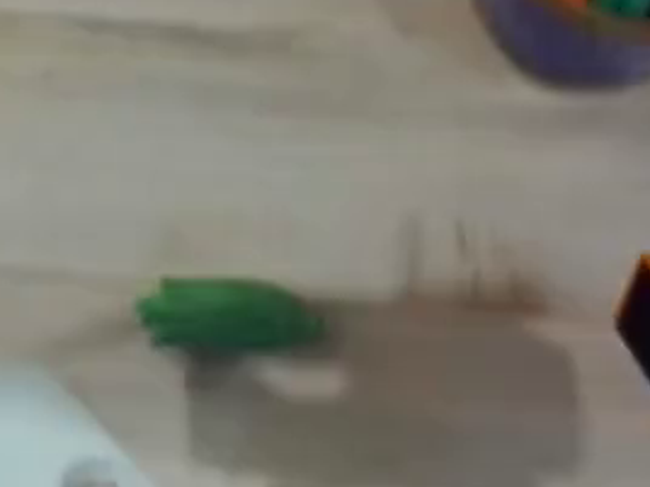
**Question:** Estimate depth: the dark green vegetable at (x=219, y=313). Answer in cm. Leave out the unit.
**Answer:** 45.4

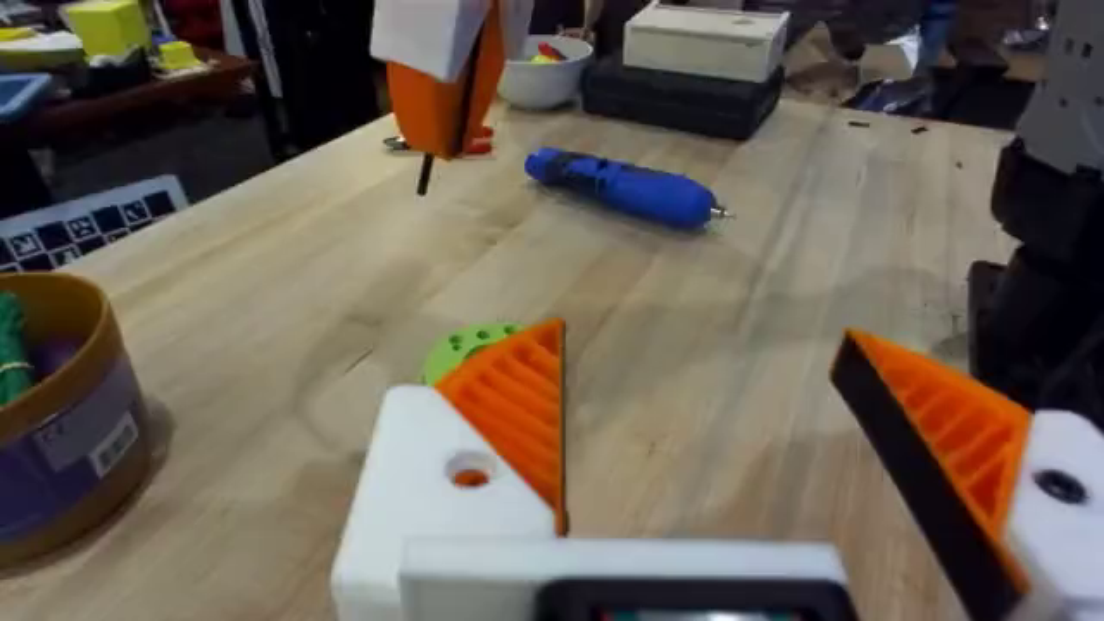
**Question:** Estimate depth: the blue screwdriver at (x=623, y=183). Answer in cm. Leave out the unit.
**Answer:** 59.9

